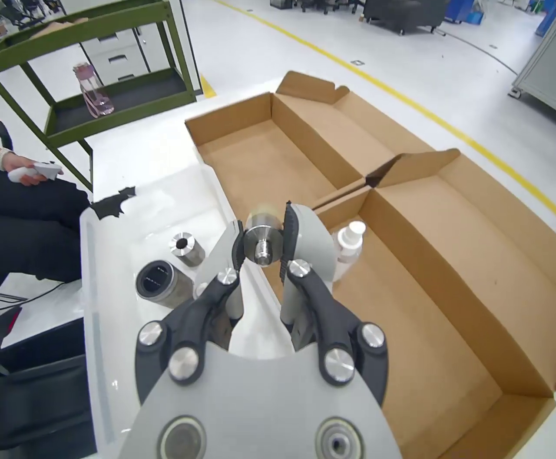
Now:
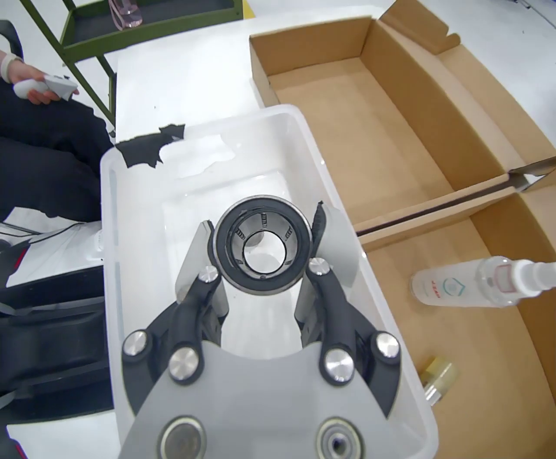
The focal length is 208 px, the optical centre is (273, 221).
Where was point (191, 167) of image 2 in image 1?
[146, 213]
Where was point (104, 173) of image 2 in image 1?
[83, 227]
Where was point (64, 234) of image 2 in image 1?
[52, 293]
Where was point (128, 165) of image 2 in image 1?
[100, 218]
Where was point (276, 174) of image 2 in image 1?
[214, 210]
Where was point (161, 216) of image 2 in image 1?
[128, 253]
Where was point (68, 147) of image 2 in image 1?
[55, 217]
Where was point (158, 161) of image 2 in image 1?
[120, 213]
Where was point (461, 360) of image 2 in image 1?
[366, 321]
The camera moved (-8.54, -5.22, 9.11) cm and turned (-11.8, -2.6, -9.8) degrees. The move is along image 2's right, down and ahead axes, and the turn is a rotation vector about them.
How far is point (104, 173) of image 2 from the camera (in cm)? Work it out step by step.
Match in image 1: (83, 227)
Lens distortion: too large to triangulate
Depth by eye ≈ 18.1 cm
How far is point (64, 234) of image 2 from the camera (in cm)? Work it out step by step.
Match in image 1: (52, 293)
Lens distortion: too large to triangulate
Depth by eye ≈ 49.9 cm
